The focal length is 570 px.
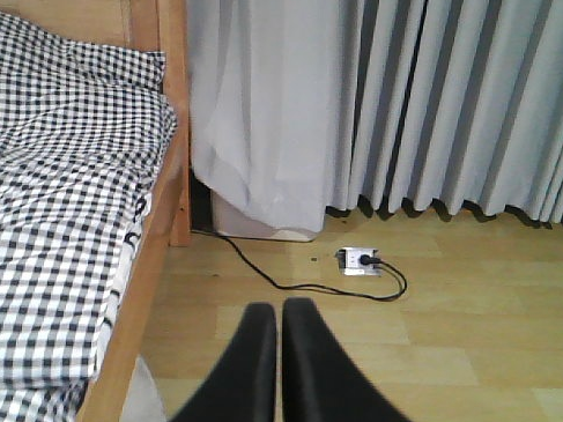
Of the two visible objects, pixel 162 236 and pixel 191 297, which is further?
pixel 191 297

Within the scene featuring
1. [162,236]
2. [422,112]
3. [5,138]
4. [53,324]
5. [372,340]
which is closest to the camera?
[53,324]

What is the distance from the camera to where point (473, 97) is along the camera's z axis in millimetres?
1769

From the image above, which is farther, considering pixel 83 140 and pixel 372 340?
pixel 372 340

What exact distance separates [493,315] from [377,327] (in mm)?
335

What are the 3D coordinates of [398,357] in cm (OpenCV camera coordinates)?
(28.7, 36.1, 142.7)

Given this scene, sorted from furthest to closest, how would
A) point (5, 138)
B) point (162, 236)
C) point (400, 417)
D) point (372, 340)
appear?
point (372, 340) > point (162, 236) > point (5, 138) > point (400, 417)

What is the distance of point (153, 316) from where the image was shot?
149.2 cm

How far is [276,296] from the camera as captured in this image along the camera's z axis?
1.590 m

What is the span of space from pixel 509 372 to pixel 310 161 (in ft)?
2.480

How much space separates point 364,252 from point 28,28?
1.085 m

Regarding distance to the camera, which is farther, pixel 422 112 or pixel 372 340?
pixel 422 112

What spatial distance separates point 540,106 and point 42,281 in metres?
1.583

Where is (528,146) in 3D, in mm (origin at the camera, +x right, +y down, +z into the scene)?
(795, -209, 1861)

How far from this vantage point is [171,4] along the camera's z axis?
1.386 m

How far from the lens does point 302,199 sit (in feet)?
5.638

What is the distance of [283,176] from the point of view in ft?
5.521

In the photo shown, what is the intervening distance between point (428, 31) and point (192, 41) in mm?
664

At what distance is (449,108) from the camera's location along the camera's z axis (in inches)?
69.94

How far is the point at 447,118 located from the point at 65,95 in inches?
44.54

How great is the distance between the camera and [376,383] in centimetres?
135.2

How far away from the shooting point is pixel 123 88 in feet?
4.342

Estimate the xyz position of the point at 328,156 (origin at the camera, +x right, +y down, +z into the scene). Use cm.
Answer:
(14.1, -16.1, 170.0)
